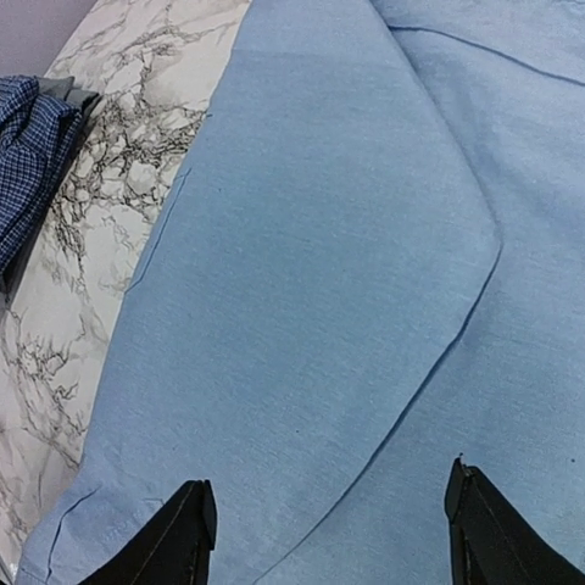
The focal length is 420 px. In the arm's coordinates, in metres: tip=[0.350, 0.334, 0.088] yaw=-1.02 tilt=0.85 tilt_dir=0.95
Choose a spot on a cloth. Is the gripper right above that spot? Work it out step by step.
Cloth: at (430, 249)
Going straight down, the gripper lands at: (394, 467)
Gap right in the image ≈ 0.022 m
Gap up in the image ≈ 0.091 m
Image right, in the arm's axes = (cos(yaw), sin(yaw)) = (cos(-1.02), sin(-1.02)) = (0.523, -0.852)
Image up, in the arm's axes = (-sin(yaw), cos(yaw)) = (0.852, 0.523)
Move = gap right * image right + gap up * image up = 0.022 * (0.523, -0.852) + 0.091 * (0.852, 0.523) = (0.089, 0.029) m
Target = tip + move = (0.350, 0.334) + (0.089, 0.029) = (0.439, 0.363) m
Length of the move = sqrt(0.089^2 + 0.029^2) = 0.094 m
Lined up (within 0.02 m)? 0.094 >= 0.02, so no
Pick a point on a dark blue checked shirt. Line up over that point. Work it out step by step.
Dark blue checked shirt: at (11, 145)
Going straight down, the gripper lands at: (394, 467)
Gap right in the image ≈ -0.322 m
Gap up in the image ≈ 0.249 m
Image right, in the arm's axes = (cos(yaw), sin(yaw)) = (cos(-1.02), sin(-1.02)) = (0.523, -0.852)
Image up, in the arm's axes = (-sin(yaw), cos(yaw)) = (0.852, 0.523)
Move = gap right * image right + gap up * image up = -0.322 * (0.523, -0.852) + 0.249 * (0.852, 0.523) = (0.044, 0.405) m
Target = tip + move = (0.350, 0.334) + (0.044, 0.405) = (0.394, 0.739) m
Length of the move = sqrt(0.044^2 + 0.405^2) = 0.407 m
Lined up before moving (within 0.02 m)? 0.407 >= 0.02, so no
